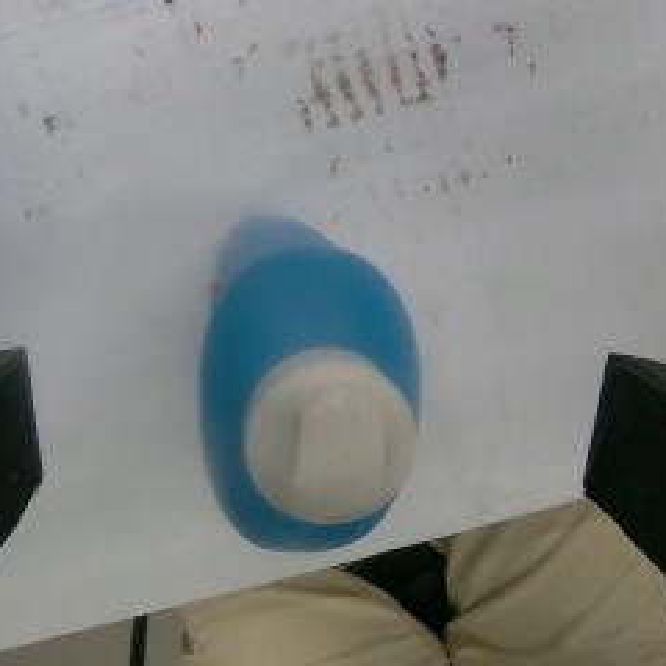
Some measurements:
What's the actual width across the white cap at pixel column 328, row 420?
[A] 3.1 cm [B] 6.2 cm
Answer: [A]
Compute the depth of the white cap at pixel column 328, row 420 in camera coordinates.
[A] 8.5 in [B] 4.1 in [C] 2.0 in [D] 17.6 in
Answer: [B]
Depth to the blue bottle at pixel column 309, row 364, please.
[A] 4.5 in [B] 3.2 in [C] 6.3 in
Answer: [A]
